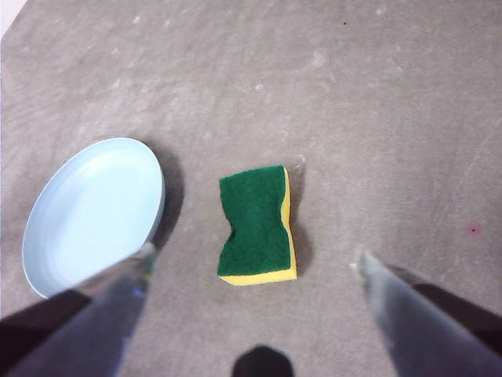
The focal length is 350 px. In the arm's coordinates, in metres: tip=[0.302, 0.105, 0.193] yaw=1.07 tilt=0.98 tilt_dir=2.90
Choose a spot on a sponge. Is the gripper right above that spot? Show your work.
Sponge: at (256, 255)
Spot straight below the gripper: (337, 337)
Gap right in the image ≈ -0.054 m
Gap up in the image ≈ 0.061 m
Image right, in the arm's axes = (cos(yaw), sin(yaw)) = (cos(1.07), sin(1.07)) = (0.480, 0.877)
Image up, in the arm's axes = (-sin(yaw), cos(yaw)) = (-0.877, 0.480)
Move = gap right * image right + gap up * image up = -0.054 * (0.480, 0.877) + 0.061 * (-0.877, 0.480) = (-0.079, -0.018) m
Target = tip + move = (0.302, 0.105) + (-0.079, -0.018) = (0.223, 0.087) m
Distance to move = sqrt((-0.079)^2 + (-0.018)^2) = 0.081 m
Lined up (within 0.02 m)? 0.081 >= 0.02, so no
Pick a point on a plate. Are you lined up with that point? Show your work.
Plate: at (98, 208)
Spot straight below the gripper: (337, 337)
Gap right in the image ≈ -0.273 m
Gap up in the image ≈ 0.159 m
Image right, in the arm's axes = (cos(yaw), sin(yaw)) = (cos(1.07), sin(1.07)) = (0.480, 0.877)
Image up, in the arm's axes = (-sin(yaw), cos(yaw)) = (-0.877, 0.480)
Move = gap right * image right + gap up * image up = -0.273 * (0.480, 0.877) + 0.159 * (-0.877, 0.480) = (-0.270, -0.163) m
Target = tip + move = (0.302, 0.105) + (-0.270, -0.163) = (0.032, -0.058) m
Distance to move = sqrt((-0.270)^2 + (-0.163)^2) = 0.315 m
Lined up (within 0.02 m)? 0.315 >= 0.02, so no
